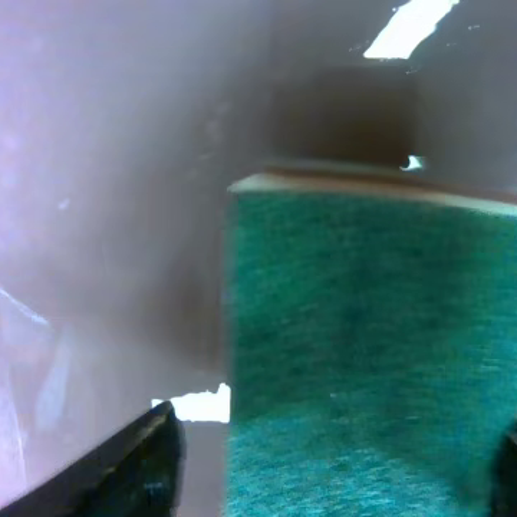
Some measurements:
Q1. Relative to the gripper's current aim, how far over and up or down is the sponge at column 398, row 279?
A1. 12 millimetres right and 37 millimetres up

Q2. What's the depth of the sponge in this frame?
A2. roughly 73 millimetres

